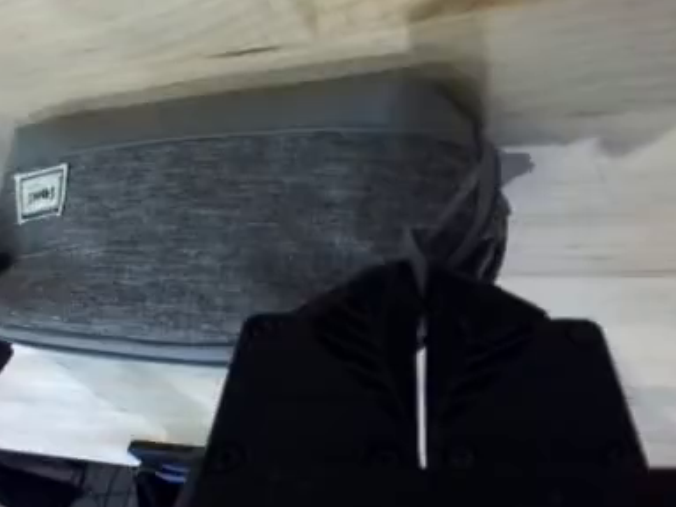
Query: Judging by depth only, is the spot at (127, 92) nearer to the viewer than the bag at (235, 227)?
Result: no
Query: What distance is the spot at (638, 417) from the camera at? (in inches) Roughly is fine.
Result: 14in or so.
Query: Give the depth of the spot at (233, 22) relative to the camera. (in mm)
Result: 234mm.
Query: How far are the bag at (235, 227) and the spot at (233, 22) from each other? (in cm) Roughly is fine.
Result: Estimated: 7cm.
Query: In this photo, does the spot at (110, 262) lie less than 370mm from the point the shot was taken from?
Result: yes
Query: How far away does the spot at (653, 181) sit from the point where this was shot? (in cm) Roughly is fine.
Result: That's 23cm.
